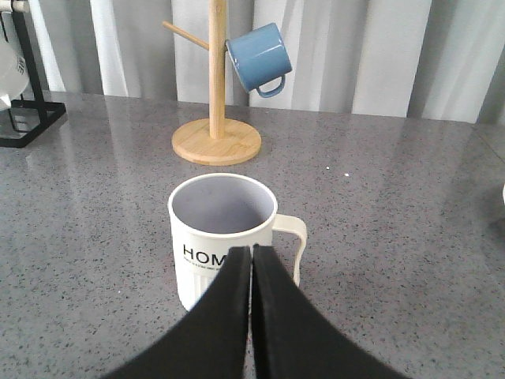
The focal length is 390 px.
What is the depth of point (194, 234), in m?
0.268
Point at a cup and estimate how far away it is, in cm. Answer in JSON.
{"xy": [219, 212], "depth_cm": 34.9}
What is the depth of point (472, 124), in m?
0.686
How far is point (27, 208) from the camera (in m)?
0.433
